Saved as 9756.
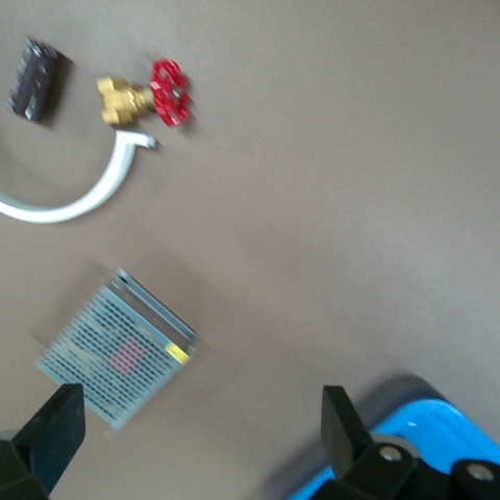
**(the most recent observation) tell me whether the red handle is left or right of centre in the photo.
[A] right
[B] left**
B

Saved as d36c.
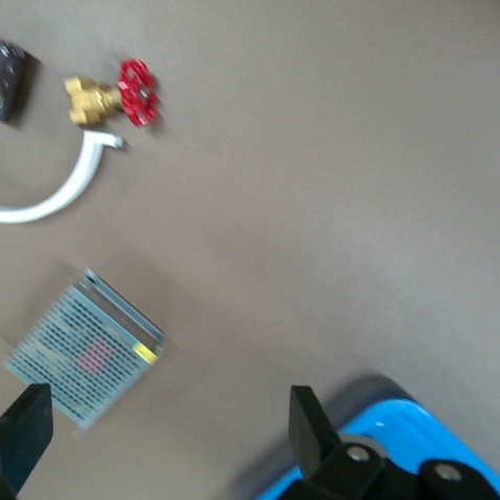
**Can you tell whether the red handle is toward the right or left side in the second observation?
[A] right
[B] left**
B

